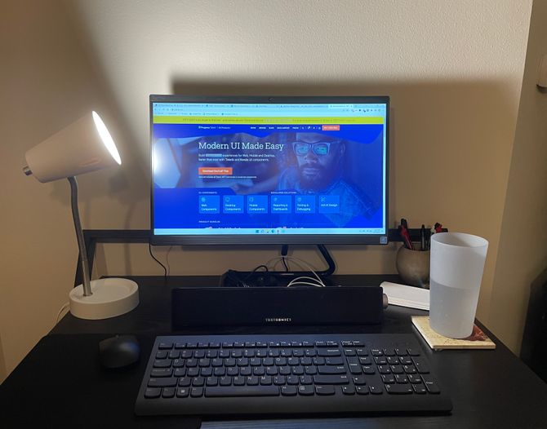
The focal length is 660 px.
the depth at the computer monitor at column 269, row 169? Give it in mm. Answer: Roughly 1316 millimetres.
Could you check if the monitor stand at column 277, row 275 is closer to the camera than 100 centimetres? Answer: nope
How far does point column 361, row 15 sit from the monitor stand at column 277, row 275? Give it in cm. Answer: Best guess: 56.1 centimetres.
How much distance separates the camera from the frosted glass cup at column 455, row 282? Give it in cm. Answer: It's about 114.7 centimetres away.
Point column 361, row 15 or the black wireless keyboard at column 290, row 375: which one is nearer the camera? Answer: That would be the black wireless keyboard at column 290, row 375.
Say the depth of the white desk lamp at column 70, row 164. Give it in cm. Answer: 118.5 centimetres from the camera.
